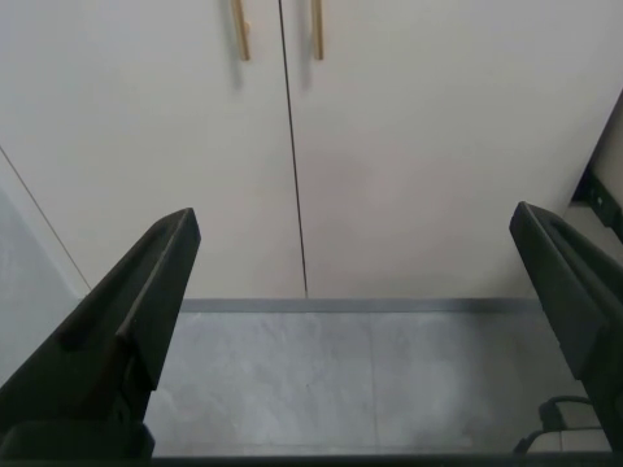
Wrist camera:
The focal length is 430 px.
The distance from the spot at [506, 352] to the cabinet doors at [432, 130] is 49.8 cm.
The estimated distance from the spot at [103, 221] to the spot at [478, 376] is 70.5 cm.
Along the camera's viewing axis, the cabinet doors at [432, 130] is 54.4 cm out.
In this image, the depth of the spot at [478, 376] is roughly 76.0 cm.
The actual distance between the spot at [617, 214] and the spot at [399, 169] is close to 30.1 cm.
